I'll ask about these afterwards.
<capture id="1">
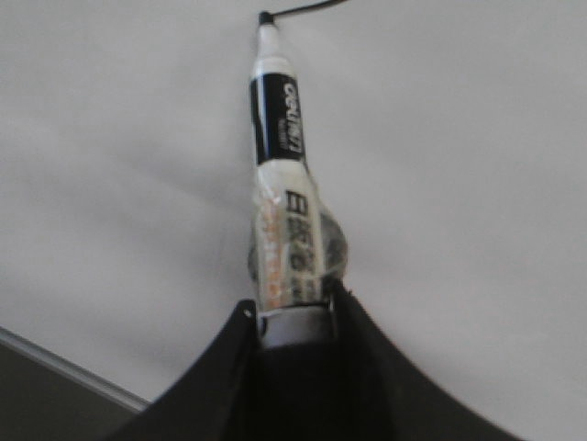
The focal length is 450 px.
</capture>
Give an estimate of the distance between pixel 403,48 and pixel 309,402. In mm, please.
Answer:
The straight-line distance between pixel 403,48 and pixel 309,402 is 133 millimetres.
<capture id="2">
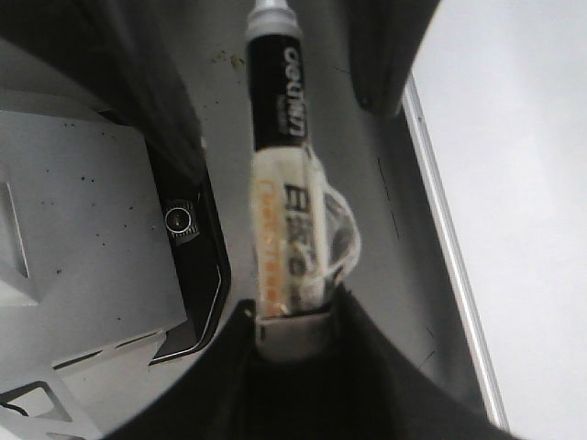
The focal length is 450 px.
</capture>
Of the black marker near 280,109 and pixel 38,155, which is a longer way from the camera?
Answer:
Comparing the black marker near 280,109 with pixel 38,155, the object at greater depth is pixel 38,155.
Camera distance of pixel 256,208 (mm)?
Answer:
From the lens, pixel 256,208 is about 122 millimetres away.
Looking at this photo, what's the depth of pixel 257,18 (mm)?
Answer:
The camera sees pixel 257,18 at a depth of 125 millimetres.
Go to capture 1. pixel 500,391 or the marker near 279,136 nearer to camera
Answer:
Weighing pixel 500,391 against the marker near 279,136 for camera distance, the nearer is the marker near 279,136.
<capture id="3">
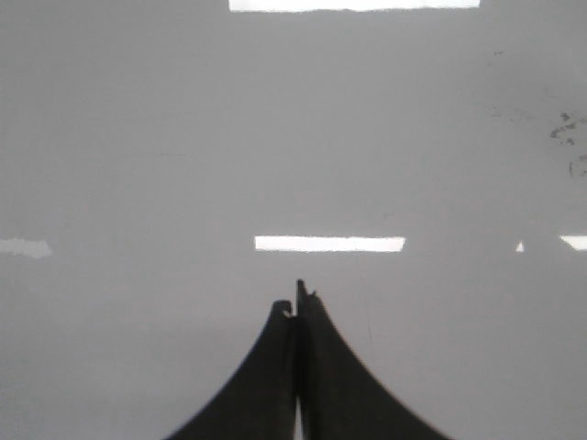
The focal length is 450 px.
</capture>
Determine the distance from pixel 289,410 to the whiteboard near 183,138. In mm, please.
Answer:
The real-world distance between pixel 289,410 and the whiteboard near 183,138 is approximately 345 millimetres.
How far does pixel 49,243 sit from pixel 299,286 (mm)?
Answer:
Measured point to point, pixel 299,286 and pixel 49,243 are 210 millimetres apart.
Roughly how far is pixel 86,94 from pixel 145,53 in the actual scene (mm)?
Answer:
The distance from pixel 86,94 to pixel 145,53 is 63 millimetres.
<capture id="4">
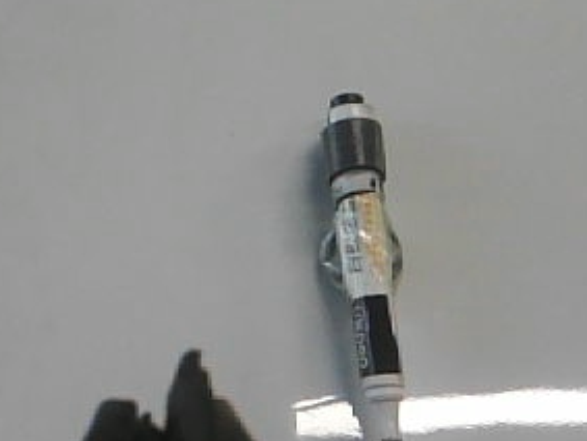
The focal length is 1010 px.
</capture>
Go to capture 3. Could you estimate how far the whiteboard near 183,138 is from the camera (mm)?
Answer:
From where the picture was taken, the whiteboard near 183,138 is about 391 millimetres away.
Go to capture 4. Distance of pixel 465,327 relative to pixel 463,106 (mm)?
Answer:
A string stretched from pixel 463,106 to pixel 465,327 would measure 88 millimetres.
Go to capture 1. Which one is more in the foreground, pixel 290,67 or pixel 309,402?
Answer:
Out of pixel 290,67 and pixel 309,402, closest to the camera is pixel 309,402.
